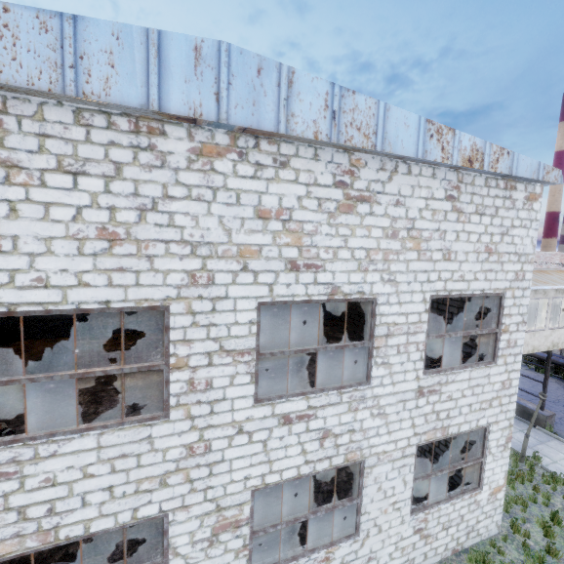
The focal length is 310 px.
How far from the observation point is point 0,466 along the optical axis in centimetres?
490

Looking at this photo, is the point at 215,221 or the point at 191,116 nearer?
the point at 191,116

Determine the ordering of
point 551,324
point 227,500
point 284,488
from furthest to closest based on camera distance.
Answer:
point 551,324, point 284,488, point 227,500

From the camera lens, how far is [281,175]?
5916 mm

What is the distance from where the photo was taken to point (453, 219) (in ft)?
25.4

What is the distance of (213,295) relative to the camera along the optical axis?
576cm

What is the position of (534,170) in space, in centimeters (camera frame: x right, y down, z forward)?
(669, -298, 819)

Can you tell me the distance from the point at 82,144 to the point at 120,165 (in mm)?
565

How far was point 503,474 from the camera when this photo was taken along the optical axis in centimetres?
1002

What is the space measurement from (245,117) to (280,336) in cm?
1066

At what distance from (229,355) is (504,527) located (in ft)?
38.1

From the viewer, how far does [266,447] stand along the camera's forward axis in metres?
6.65

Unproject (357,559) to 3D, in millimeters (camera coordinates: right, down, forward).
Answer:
(1907, 6984, 8110)

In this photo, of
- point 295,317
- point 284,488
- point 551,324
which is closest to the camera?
point 284,488

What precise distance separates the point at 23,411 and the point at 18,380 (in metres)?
3.99

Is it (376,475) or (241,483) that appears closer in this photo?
(241,483)

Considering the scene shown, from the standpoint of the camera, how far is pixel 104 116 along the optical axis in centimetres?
473

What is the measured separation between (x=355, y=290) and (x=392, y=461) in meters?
4.68

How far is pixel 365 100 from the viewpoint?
6026mm

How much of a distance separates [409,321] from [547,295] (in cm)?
1095

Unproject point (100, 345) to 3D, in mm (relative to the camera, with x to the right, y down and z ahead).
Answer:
(-7103, 2472, 12276)

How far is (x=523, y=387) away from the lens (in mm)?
20992
